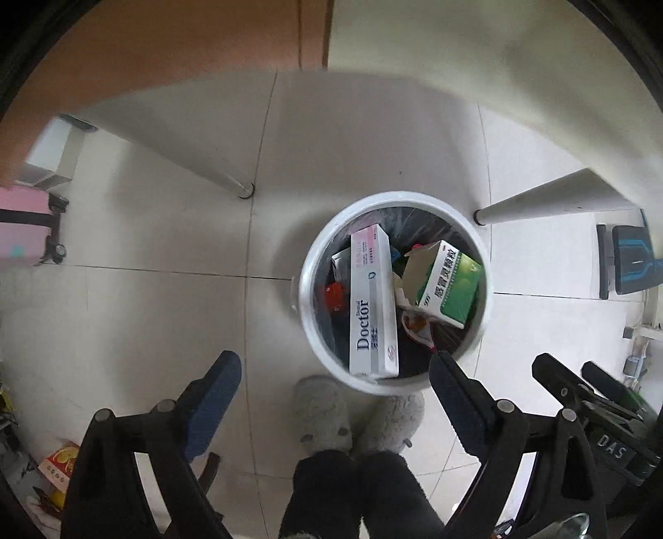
Pixel (441, 144) lies at roughly 45.3cm from the camera.
Looking through the camera, pixel (545, 297) is about 49.1cm away.
The depth of pixel (279, 270) is 49.0cm.
From the lens, pixel (433, 129) is about 44.9cm away.
